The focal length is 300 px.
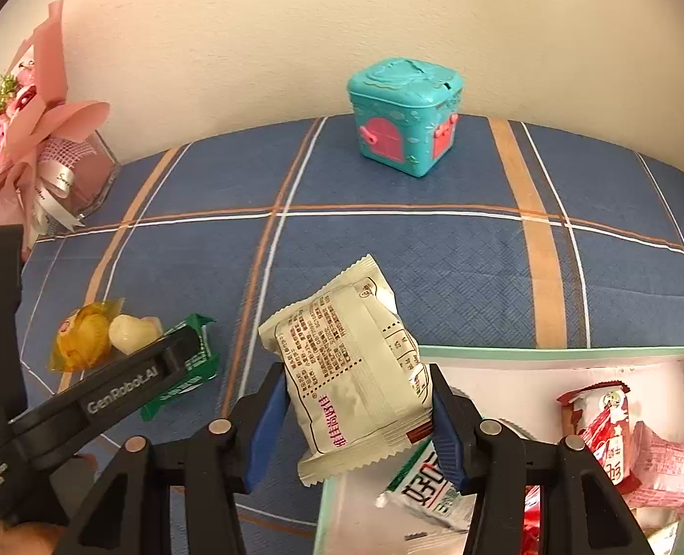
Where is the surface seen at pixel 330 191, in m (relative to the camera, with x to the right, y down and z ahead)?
(-0.010, -0.074, 0.251)

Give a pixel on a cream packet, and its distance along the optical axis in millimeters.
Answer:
[351,376], 98 millimeters

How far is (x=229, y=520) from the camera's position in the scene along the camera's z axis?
0.042m

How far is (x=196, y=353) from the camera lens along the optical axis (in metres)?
0.172

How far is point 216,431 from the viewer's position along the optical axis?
70 millimetres

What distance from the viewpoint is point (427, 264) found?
200 mm

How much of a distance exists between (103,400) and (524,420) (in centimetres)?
23.7

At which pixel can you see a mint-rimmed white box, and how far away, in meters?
[541,353], 0.137 meters

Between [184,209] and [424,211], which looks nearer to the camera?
[424,211]

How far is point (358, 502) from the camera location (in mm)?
135

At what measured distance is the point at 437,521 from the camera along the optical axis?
10.7 centimetres

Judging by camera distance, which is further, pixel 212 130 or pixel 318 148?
pixel 212 130

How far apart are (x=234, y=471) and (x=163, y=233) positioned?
27.9 cm

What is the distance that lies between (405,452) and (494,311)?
0.342 ft

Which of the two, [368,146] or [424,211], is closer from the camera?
[424,211]

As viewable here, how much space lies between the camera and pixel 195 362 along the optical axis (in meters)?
0.169

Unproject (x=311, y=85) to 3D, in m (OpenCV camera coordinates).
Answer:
(-0.040, -0.241, 0.320)

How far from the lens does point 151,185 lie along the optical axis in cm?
32.8

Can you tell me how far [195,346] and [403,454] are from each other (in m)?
0.143
